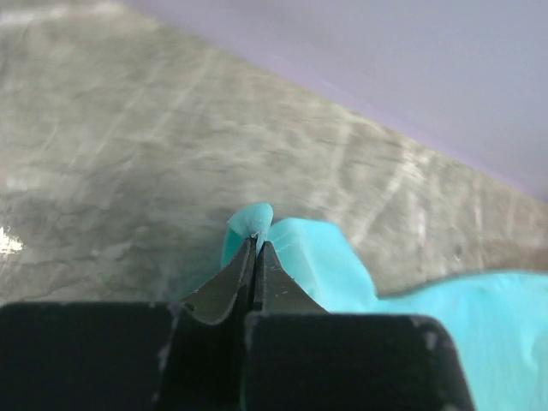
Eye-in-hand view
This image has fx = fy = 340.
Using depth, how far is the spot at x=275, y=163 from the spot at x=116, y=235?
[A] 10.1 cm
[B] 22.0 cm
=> [A]
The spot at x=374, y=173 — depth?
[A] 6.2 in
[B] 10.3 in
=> [B]
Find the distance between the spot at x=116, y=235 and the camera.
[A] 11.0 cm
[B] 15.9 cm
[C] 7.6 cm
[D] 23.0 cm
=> [B]
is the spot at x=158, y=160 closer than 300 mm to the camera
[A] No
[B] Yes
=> [B]
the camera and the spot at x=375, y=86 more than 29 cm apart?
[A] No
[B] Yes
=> [A]
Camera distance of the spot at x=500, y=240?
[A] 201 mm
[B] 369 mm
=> [B]
